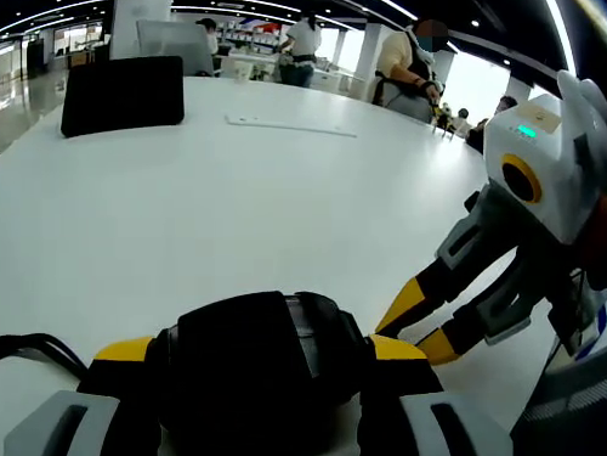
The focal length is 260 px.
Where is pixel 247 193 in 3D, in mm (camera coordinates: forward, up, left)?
(274, 37, 61)

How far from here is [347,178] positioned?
375 millimetres

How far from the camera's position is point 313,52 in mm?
2185

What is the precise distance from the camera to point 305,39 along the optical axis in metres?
2.074

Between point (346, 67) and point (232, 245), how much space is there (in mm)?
6319

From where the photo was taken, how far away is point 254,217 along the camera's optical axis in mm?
247

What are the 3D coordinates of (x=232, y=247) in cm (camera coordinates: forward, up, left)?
(20.8, -1.6, 5.9)

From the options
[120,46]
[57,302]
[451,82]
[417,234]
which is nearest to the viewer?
[57,302]

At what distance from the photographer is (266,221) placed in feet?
0.811

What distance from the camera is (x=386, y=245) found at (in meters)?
0.273

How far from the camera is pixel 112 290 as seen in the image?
140 millimetres

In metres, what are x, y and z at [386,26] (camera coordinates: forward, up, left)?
(4.295, 4.494, -2.087)

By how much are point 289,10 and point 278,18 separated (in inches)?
13.89

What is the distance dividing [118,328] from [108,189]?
16.9cm

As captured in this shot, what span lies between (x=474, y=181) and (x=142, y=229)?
81.7 cm

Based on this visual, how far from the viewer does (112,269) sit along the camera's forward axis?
0.151 m

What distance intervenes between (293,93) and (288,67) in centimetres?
183.9

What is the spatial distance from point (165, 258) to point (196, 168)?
5.92 inches

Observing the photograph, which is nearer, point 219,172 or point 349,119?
point 219,172

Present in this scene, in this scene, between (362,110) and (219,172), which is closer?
(219,172)

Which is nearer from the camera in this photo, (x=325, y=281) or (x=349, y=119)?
(x=325, y=281)

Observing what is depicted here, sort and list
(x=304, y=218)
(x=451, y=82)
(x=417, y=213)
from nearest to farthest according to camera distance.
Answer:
(x=304, y=218), (x=417, y=213), (x=451, y=82)

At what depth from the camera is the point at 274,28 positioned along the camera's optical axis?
472.5cm
